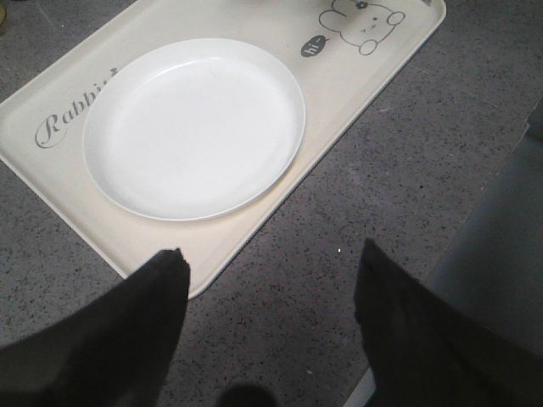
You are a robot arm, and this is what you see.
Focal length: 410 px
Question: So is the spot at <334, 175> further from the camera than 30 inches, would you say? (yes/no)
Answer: no

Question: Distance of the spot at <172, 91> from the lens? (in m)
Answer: 0.382 meters

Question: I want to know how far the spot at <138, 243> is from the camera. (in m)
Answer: 0.314 meters

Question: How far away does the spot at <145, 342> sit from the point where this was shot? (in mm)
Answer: 91 millimeters

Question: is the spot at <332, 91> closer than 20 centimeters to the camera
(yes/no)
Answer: no

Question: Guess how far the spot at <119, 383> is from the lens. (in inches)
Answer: 3.1 inches

